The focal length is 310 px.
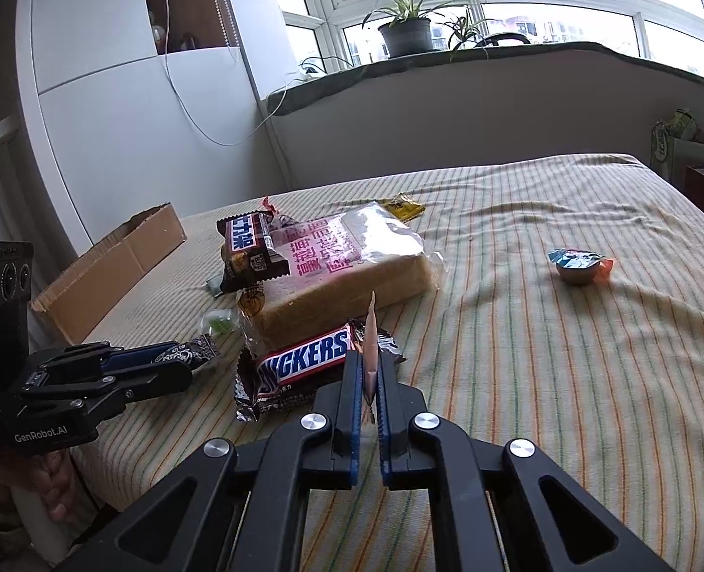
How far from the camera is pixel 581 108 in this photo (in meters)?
0.493

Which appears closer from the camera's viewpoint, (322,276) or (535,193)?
(322,276)

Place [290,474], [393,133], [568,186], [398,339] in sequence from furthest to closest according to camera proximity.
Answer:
[393,133] → [568,186] → [398,339] → [290,474]

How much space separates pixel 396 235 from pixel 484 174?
20.2 centimetres

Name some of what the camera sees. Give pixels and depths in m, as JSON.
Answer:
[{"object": "cardboard box", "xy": [111, 271], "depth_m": 0.302}, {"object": "bagged bread loaf", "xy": [342, 271], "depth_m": 0.163}, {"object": "thin pink packet", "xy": [371, 346], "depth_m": 0.118}, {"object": "jelly cup", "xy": [576, 266], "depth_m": 0.134}]

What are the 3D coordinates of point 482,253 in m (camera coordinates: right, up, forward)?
(0.089, 0.022, 0.197)

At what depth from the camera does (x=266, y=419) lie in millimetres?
134

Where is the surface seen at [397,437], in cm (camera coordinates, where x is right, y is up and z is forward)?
(1.2, -4.0, 7.4)

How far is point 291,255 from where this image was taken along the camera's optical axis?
0.592 ft

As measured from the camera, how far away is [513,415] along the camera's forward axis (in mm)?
103

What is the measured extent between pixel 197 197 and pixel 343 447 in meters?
0.701

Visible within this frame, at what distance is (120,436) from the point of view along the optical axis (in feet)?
0.455

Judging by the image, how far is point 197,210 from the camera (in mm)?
632

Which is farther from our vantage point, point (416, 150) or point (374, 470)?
point (416, 150)

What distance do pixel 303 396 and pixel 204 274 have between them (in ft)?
0.713

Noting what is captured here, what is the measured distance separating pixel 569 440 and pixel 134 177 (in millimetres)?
691

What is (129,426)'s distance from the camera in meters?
0.144

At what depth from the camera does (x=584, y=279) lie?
0.138m
